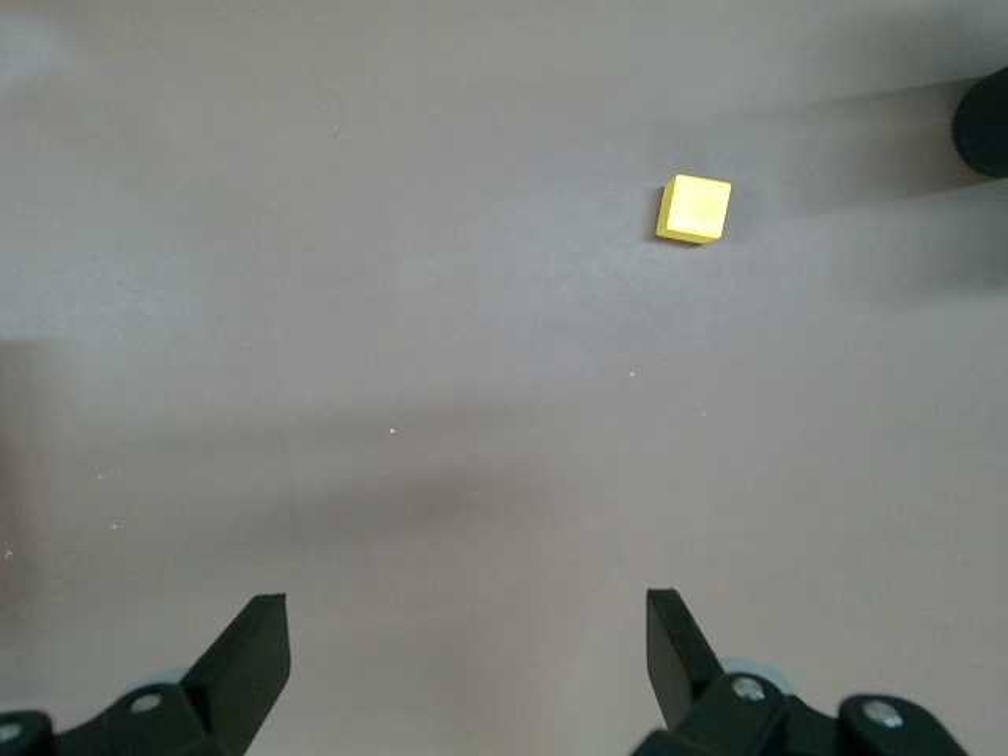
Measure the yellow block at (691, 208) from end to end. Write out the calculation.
True span: about 5.6 cm
Edge pixels: (661, 203), (724, 215)
Span in pixels = sqrt((724 - 661)^2 + (215 - 203)^2) = 64 px
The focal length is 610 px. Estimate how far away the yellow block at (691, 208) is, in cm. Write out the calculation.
Distance = focal length * true span / span in pixels = 610 * 5.6 / 64 = 53.4 cm
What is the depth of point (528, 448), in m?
0.61
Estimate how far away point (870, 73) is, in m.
0.56
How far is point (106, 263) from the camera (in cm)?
60.2
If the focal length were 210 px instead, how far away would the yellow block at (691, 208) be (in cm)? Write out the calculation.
Distance = focal length * true span / span in pixels = 210 * 5.6 / 64 = 18.4 cm
